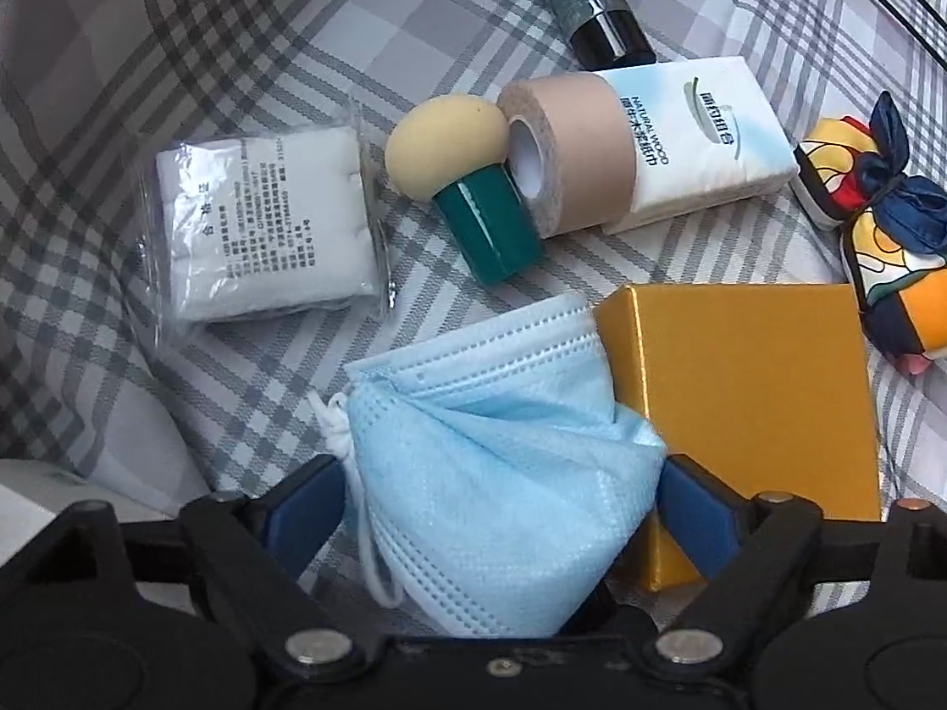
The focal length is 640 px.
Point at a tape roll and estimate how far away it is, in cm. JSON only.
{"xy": [567, 150], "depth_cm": 16.1}
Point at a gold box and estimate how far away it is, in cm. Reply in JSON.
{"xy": [745, 396], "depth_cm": 16.6}
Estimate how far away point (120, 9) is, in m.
0.131
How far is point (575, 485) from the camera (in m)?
0.133
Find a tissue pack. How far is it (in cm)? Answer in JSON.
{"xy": [695, 143], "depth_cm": 19.1}
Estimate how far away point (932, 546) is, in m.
0.078
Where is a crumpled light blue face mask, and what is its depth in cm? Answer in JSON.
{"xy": [500, 464], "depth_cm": 13.6}
